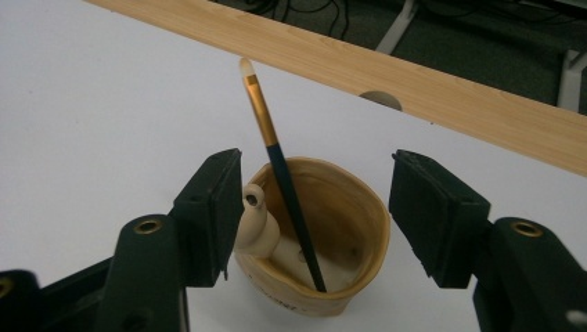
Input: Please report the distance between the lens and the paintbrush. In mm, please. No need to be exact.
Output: It's about 159 mm away.
